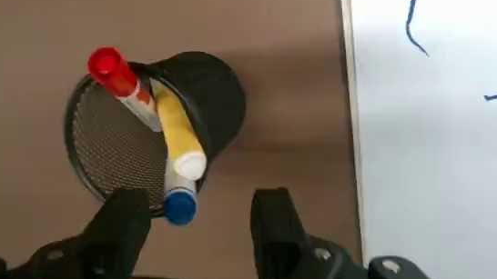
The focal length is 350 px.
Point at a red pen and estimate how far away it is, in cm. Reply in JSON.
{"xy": [109, 69], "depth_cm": 15.1}
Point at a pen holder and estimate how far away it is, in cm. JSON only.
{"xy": [116, 152], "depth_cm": 23.3}
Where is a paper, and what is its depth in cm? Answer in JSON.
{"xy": [431, 99], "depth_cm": 22.9}
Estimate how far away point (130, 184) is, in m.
0.22
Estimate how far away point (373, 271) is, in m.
0.09
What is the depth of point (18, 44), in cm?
31.8
